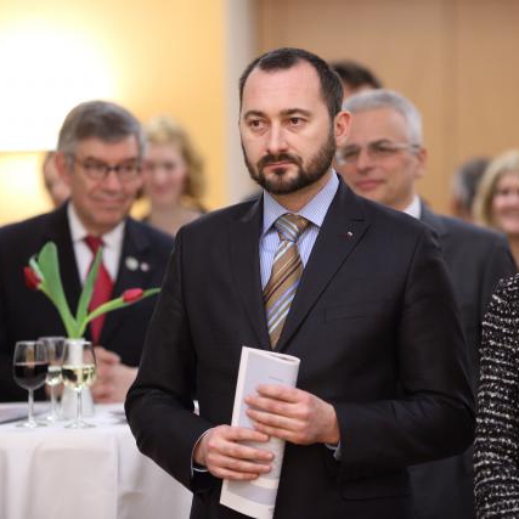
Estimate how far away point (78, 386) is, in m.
5.371
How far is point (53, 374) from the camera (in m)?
5.356
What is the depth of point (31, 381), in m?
5.300
